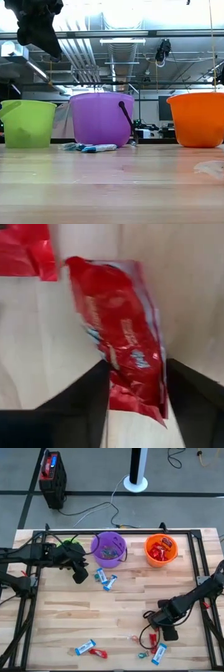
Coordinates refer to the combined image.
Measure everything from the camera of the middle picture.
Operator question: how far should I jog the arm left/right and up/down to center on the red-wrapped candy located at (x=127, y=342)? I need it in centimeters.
Left: 0.9 cm and up: 2.4 cm.
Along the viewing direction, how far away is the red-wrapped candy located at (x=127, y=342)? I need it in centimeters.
8.2 cm.
